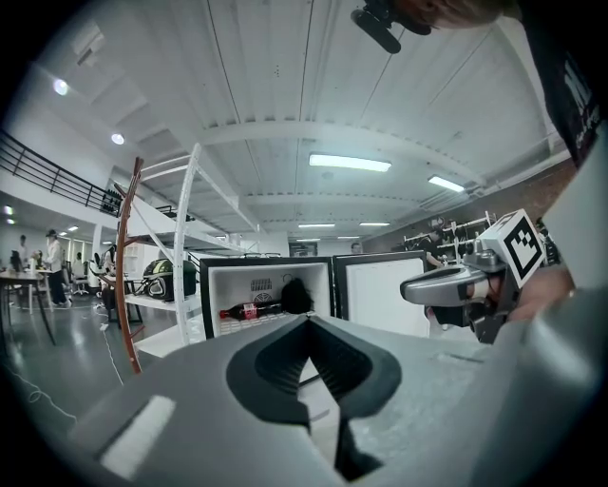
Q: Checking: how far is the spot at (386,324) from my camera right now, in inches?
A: 17.5
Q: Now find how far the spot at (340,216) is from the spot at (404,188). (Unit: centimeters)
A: 206.6
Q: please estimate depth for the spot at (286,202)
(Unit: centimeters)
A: 332.2
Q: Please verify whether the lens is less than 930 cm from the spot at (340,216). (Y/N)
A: Y
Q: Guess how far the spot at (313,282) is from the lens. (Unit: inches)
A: 22.1
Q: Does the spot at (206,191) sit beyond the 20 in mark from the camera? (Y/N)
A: Y
